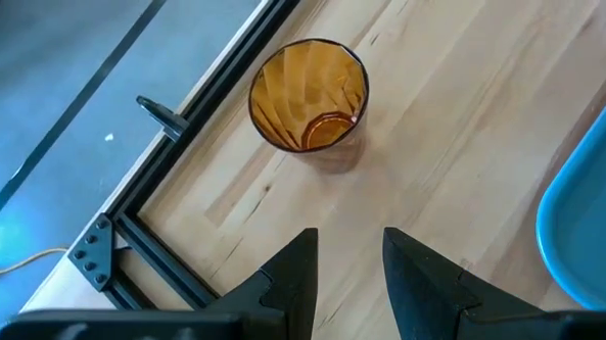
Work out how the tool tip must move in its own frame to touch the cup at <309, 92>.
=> 2.5 centimetres to the left, then 3.3 centimetres up, then 22.3 centimetres forward
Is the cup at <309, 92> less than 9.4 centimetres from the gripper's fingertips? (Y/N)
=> N
